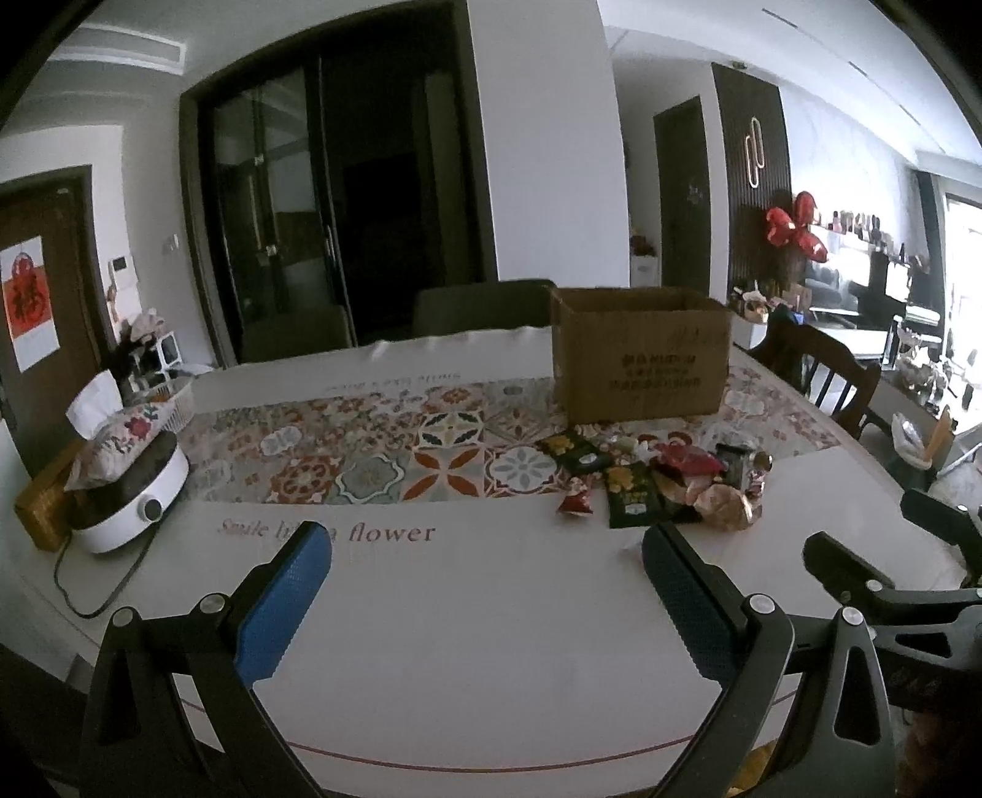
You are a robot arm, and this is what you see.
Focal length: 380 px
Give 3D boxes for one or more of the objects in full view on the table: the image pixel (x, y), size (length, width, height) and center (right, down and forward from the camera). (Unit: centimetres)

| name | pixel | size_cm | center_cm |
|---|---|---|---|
| red snack packet | [576, 501] | [5.6, 3.1, 2.0] | [8.7, 9.4, 35.6] |

